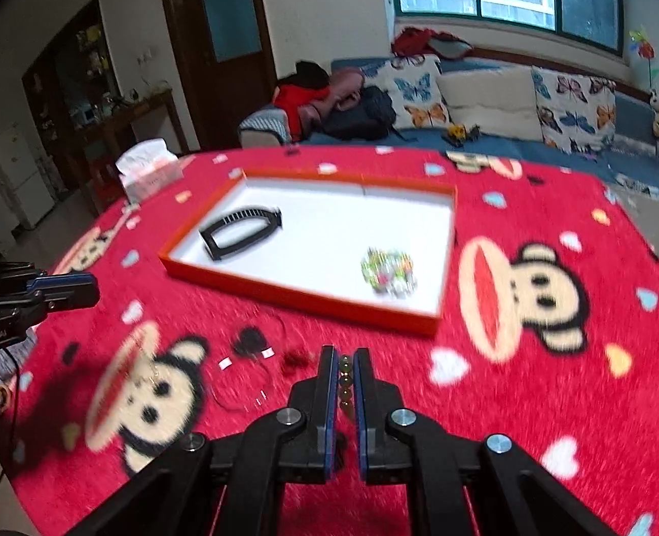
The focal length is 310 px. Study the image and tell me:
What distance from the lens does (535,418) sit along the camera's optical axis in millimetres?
164

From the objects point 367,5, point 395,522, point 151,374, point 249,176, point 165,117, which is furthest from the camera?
point 165,117

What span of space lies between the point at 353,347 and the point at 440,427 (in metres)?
0.17

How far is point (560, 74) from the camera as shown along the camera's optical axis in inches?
44.62

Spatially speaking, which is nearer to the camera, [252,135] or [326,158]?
[326,158]

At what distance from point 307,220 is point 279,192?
0.286ft

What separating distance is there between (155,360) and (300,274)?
16.5cm

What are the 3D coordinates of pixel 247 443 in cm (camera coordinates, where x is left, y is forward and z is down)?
(2.1, 6.7, 4.4)

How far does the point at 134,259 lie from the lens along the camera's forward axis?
0.37m

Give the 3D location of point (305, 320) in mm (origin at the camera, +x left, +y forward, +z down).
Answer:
(21, 267, 45)

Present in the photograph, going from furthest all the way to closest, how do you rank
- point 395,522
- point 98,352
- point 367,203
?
point 367,203 > point 98,352 > point 395,522

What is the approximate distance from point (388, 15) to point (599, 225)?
1.97m

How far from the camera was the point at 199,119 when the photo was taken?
2.30 meters

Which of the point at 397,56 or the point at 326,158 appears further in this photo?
the point at 397,56

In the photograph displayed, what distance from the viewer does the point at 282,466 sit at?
65 millimetres

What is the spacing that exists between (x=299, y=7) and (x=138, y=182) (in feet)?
5.96

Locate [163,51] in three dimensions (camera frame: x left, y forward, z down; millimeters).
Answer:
(1385, 1835, -1777)

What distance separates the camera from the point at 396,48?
1574 mm

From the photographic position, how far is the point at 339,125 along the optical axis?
4.616 ft

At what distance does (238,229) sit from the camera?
374 millimetres

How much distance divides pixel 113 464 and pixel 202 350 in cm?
13.7

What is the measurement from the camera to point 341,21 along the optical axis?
151.4cm

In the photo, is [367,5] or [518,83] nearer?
[518,83]
